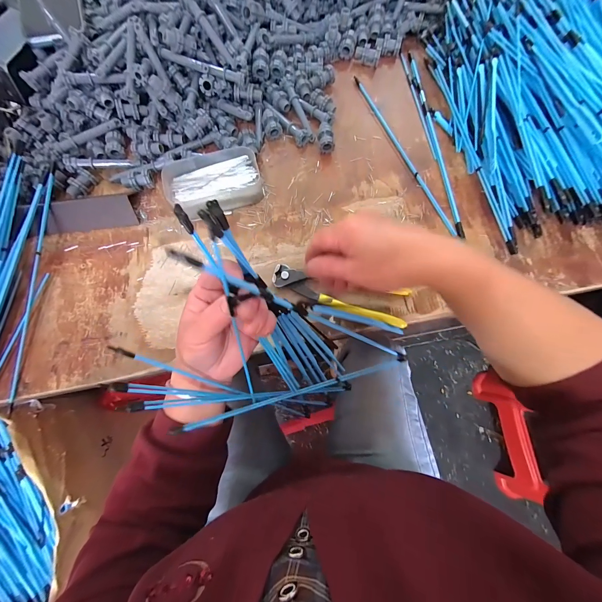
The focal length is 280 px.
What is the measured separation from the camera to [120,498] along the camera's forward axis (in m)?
0.261

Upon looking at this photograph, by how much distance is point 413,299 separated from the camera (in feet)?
1.106

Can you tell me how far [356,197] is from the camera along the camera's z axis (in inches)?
14.75

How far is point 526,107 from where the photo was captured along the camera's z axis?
0.340m

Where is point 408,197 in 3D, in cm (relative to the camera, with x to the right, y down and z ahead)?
(14.6, -14.0, 37.4)

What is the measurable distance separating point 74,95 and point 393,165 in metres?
0.434

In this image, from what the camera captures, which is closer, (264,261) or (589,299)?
(264,261)

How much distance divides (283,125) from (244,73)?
7.7cm

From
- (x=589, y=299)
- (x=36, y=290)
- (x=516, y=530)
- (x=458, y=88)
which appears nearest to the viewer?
(x=516, y=530)

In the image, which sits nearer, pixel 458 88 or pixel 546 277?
pixel 546 277

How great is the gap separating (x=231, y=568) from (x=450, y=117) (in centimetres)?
55.1

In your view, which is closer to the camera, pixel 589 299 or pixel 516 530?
pixel 516 530

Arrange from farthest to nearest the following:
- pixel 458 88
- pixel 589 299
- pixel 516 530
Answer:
pixel 589 299
pixel 458 88
pixel 516 530

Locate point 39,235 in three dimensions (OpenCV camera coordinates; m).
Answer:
(-0.328, -0.082, 0.346)

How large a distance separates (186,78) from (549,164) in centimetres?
48.3

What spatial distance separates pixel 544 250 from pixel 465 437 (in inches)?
36.15

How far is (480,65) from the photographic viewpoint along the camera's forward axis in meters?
0.361

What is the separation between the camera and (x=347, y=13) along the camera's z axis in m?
0.423

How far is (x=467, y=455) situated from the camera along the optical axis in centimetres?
100.2

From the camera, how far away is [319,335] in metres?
0.325

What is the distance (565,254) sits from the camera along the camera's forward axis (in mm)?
352

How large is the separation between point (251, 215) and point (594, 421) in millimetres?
376

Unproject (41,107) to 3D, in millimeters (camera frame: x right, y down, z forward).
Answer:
(-359, -268, 382)
